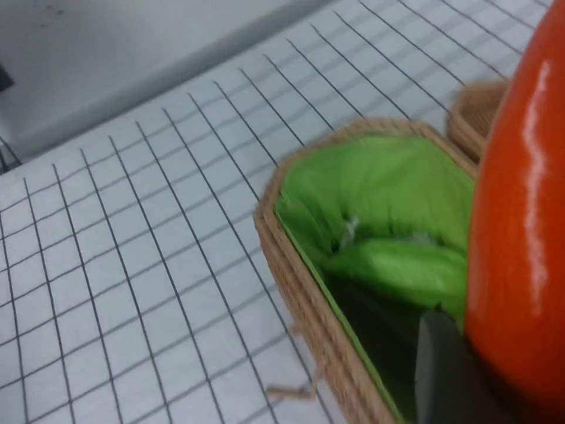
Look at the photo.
Pixel (27, 244) and pixel (193, 387): which one is nearer to the camera?
A) pixel (27, 244)
B) pixel (193, 387)
Answer:
B
Which is more close to camera, pixel (33, 177) or pixel (538, 123)?
A) pixel (33, 177)
B) pixel (538, 123)
Answer:
B
Which of pixel (100, 172) or pixel (114, 276) is the shorter distance from the camera?
A) pixel (100, 172)
B) pixel (114, 276)
Answer:
B
If I drew a straight line from pixel (100, 172) to pixel (33, 177), how long would it be?
A) 0.209 m
B) 0.099 m
Answer:
B
What's the as-the-crow-flies distance from pixel (27, 244) to pixel (193, 387)?
A) 0.148 m
B) 0.300 m
Answer:
B
What's the distance to pixel (547, 90) from the camera position?
A) 0.084 m
B) 0.057 m
Answer:
A
I need the actual distance from pixel (114, 276) to pixel (547, 90), not the on-screen one.
A) 0.912 m
B) 1.502 m
C) 0.554 m
Answer:
C
